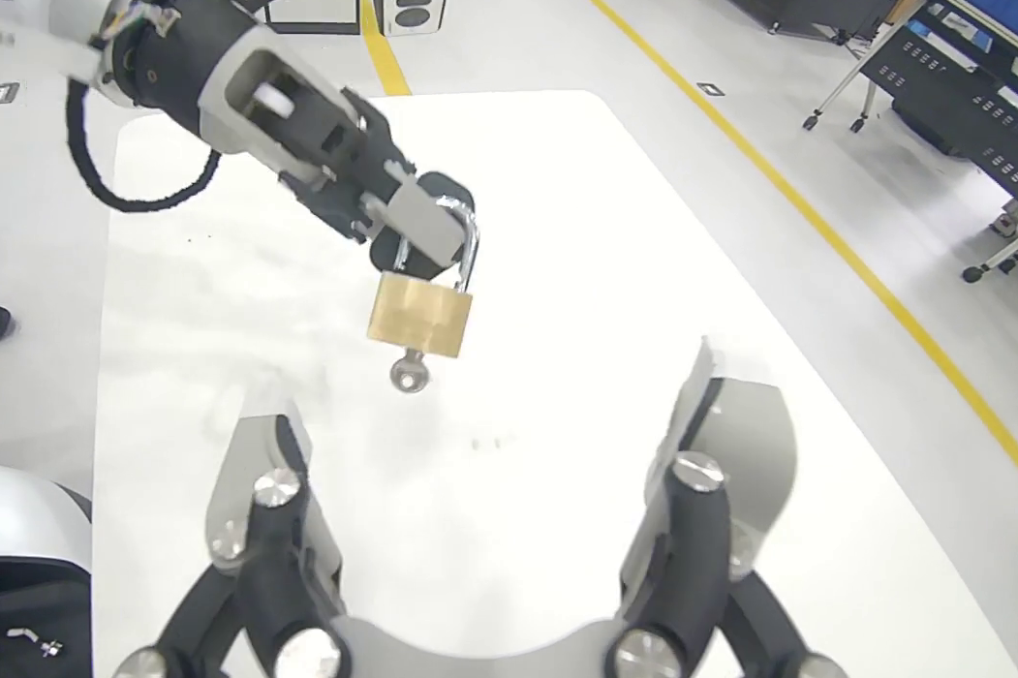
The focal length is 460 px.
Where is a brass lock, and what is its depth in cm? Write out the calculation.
Position in the image: (421, 314)
Endpoints: (380, 283), (470, 306)
Size in the image = √((470 − 380)² + (306 − 283)²) = 93 px
Actual size ≈ 4.3 cm
Depth = focal length × actual size ÷ size in the image = 460 × 4.3 ÷ 93 = 21.3 cm
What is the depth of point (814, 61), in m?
3.177
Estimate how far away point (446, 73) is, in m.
2.078
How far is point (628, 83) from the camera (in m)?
2.351
